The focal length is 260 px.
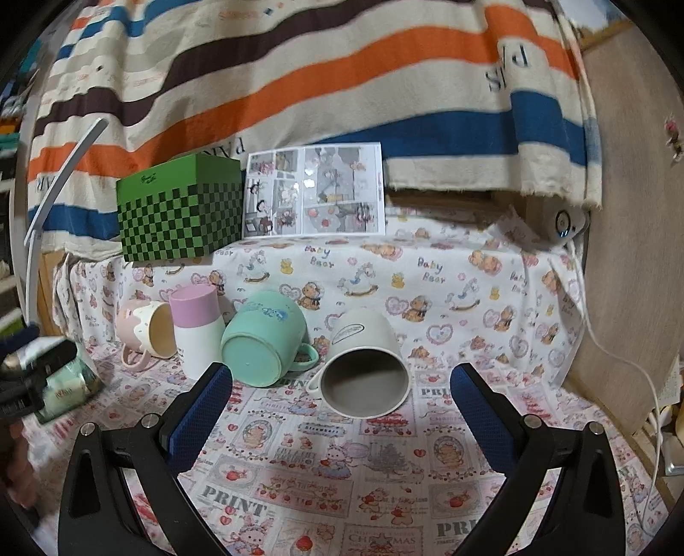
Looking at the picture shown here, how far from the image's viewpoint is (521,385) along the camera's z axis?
257 mm

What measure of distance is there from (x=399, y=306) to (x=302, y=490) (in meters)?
0.23

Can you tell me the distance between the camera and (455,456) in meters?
0.18

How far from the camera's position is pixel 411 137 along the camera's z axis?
0.33 metres

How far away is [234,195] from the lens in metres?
0.37

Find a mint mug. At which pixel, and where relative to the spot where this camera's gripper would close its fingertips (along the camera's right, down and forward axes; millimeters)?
(265,338), offset (-77, 14, 123)

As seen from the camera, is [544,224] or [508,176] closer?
[508,176]

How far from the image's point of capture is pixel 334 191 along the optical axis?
15.35 inches

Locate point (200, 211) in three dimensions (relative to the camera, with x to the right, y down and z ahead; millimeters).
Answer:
(-173, -94, 281)

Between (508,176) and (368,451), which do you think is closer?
(368,451)

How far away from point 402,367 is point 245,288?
216mm

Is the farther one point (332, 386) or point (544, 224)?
point (544, 224)

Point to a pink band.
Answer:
(196,321)

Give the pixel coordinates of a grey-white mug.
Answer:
(364,364)

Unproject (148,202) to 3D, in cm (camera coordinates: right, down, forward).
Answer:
(-26.6, -11.7, 27.5)

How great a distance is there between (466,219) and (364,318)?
0.26 meters

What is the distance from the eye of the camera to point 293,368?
30.0 cm

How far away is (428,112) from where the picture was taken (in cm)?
28.0

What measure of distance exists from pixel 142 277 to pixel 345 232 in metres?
0.34

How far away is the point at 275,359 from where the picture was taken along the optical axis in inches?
10.10
